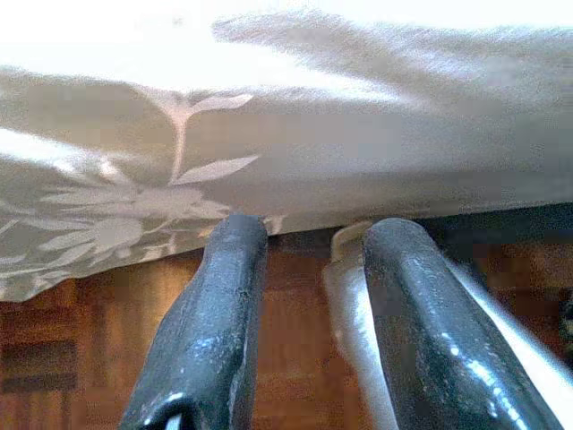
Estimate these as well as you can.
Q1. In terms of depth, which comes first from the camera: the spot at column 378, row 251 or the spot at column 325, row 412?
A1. spot at column 378, row 251

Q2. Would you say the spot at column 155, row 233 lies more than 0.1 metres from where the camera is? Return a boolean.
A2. true

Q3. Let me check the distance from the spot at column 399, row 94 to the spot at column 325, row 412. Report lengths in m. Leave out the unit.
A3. 0.547

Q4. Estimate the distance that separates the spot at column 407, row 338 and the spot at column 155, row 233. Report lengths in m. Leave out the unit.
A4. 0.265

